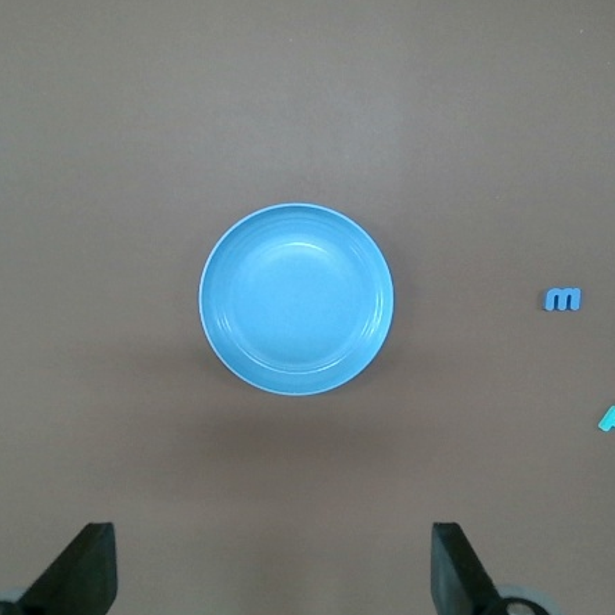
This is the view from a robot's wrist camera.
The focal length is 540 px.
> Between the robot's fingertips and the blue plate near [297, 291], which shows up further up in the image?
The blue plate near [297, 291].
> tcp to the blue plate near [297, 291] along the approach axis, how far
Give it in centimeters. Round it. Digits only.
40
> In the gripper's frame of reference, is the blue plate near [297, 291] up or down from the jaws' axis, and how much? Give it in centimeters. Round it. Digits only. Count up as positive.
7
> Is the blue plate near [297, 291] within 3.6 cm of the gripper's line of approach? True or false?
False.
